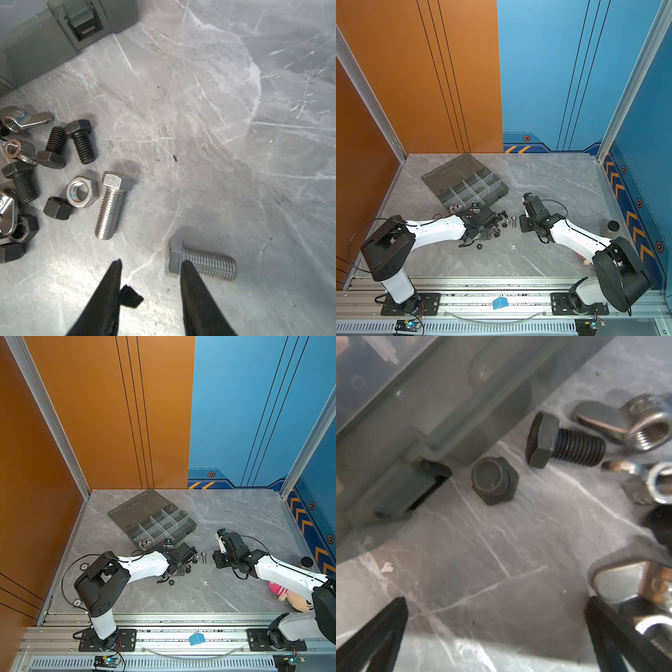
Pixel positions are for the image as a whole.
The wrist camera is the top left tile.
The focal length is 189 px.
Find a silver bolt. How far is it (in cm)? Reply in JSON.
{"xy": [205, 264], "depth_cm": 13.1}
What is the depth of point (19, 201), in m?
0.18
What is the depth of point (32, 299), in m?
0.16
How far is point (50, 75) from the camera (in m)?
0.20
